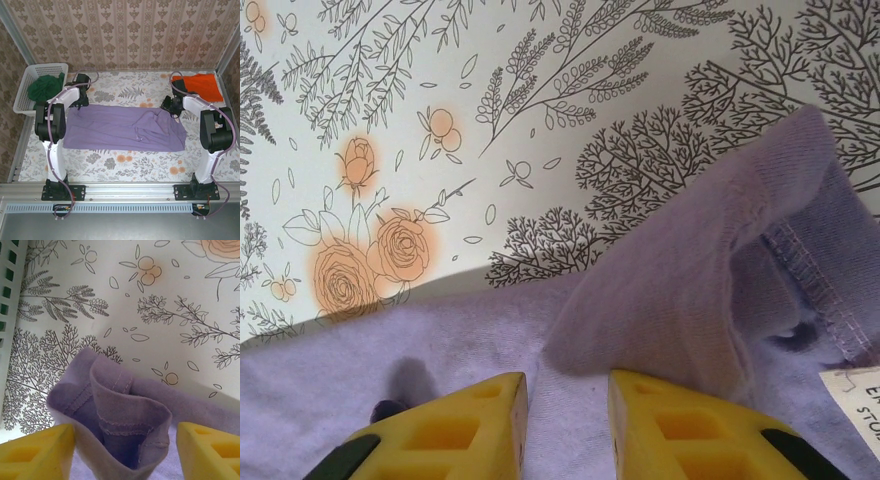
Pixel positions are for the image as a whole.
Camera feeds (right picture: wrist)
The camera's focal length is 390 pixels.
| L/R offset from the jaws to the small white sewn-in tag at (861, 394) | 7.5 cm to the right |
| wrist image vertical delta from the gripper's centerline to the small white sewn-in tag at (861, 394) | 0.6 cm down |
